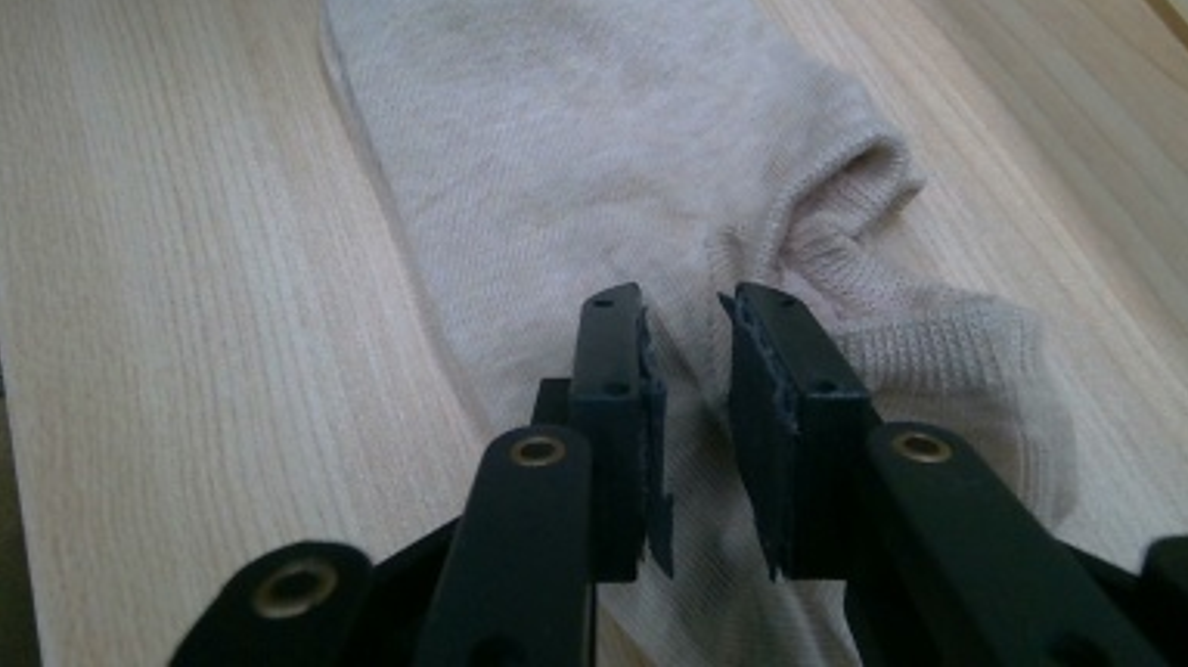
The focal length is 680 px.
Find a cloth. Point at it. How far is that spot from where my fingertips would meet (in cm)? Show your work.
Where the fingertips would meet: pixel (682, 333), depth ≈ 11.2 cm
Cloth: pixel (609, 134), depth ≈ 11.9 cm
Ahead = object depth - fingertip depth = 11.9 - 11.2 = 0.7 cm
Right of the fingertips ≈ -1.2 cm
Down from the fingertips ≈ -3.5 cm
Distance = sqrt(ahead^2 + right^2 + down^2) = sqrt(0.7^2 + (-1.2)^2 + (-3.5)^2) = 3.8 cm
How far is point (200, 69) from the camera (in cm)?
14.0
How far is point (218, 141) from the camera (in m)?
0.13
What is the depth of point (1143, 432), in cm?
11.1
